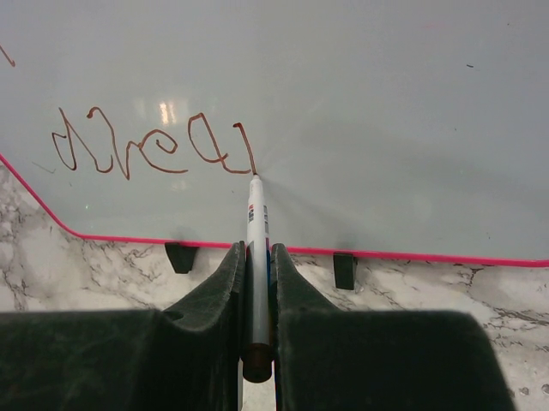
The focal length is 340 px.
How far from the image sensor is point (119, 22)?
0.170m

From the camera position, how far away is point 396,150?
6.70 inches

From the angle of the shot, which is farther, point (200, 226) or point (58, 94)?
point (200, 226)

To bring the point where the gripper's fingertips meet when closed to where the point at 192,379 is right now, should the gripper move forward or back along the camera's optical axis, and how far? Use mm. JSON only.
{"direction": "back", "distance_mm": 94}

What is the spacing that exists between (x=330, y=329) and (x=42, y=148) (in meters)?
0.299

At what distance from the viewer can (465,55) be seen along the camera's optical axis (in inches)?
5.26

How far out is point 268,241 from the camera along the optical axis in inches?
5.83

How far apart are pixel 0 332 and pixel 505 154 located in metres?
0.185

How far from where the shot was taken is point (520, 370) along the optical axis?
0.194 meters

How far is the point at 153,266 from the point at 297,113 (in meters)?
0.221

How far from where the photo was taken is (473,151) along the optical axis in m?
0.159

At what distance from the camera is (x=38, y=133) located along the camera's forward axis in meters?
0.248

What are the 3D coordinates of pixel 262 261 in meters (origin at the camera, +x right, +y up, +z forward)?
(-0.005, -0.020, 0.128)

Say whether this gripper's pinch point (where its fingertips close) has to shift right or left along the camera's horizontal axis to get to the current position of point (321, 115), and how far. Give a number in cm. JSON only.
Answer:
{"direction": "right", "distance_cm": 2.8}

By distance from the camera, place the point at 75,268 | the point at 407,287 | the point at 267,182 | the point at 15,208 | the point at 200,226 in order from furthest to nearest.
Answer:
1. the point at 15,208
2. the point at 75,268
3. the point at 200,226
4. the point at 407,287
5. the point at 267,182

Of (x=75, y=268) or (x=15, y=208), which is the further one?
(x=15, y=208)

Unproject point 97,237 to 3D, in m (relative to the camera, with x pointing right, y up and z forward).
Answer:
(-0.175, -0.029, 0.325)

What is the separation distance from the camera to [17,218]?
1.402ft

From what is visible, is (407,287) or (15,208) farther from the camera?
(15,208)

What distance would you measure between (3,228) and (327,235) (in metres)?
0.441

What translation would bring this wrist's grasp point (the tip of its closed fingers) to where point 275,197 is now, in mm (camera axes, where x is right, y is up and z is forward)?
(5, 26, 69)

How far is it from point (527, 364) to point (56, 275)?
1.395 ft

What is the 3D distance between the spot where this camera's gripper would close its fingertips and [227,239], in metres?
0.119

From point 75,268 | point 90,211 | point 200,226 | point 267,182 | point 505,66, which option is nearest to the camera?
point 505,66

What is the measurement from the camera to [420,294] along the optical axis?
0.748 feet

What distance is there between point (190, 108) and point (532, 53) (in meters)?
0.161

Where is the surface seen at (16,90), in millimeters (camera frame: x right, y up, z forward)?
(-176, 80, 224)
